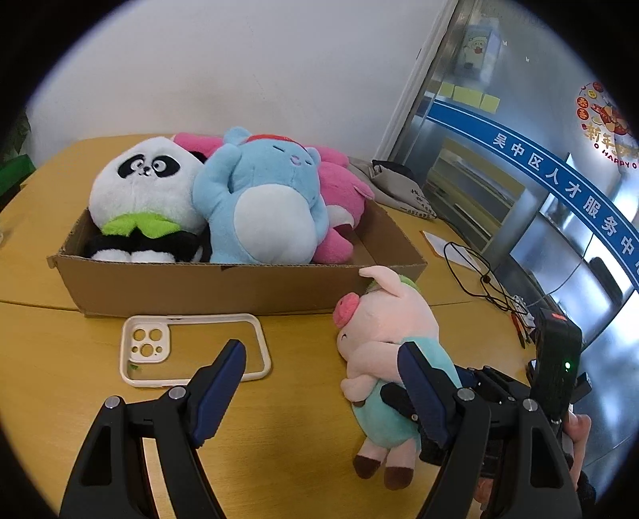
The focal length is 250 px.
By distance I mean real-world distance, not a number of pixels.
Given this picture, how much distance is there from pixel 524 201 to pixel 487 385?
63.4cm

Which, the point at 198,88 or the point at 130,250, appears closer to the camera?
the point at 130,250

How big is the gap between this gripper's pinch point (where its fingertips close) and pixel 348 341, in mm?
116

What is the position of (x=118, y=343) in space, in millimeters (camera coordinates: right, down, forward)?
(-205, 72, 177)

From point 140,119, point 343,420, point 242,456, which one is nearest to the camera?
point 242,456

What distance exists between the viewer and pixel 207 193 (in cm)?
21.6

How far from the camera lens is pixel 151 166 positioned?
19.0 centimetres

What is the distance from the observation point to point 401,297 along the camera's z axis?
23.3cm

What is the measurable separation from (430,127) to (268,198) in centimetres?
92.8

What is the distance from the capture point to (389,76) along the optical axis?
2.285 ft

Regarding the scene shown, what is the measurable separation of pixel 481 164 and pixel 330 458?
2.867 ft

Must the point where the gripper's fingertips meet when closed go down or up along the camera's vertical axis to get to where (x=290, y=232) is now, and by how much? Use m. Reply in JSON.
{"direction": "up", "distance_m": 0.073}

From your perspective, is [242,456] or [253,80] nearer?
[242,456]

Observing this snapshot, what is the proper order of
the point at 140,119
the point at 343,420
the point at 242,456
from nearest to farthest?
the point at 242,456
the point at 343,420
the point at 140,119

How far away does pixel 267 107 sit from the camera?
708 millimetres

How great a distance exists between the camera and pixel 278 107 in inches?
28.29

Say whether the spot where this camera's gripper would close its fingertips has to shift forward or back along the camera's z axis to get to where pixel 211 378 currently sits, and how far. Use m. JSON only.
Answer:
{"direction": "back", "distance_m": 0.048}

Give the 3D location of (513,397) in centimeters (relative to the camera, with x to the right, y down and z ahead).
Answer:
(17.0, 10.9, 14.3)

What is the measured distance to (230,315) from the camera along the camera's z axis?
24.7cm

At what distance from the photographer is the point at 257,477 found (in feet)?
0.47

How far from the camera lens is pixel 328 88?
705mm

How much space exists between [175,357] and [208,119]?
0.82 metres

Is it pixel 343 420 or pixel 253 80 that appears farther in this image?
pixel 253 80

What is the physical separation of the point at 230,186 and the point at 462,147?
837 mm

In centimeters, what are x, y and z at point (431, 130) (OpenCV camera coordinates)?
(45.5, -58.3, 79.8)

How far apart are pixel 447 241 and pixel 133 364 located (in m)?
0.74

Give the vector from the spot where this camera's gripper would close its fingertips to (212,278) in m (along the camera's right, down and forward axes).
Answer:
(-0.093, -0.030, 0.066)
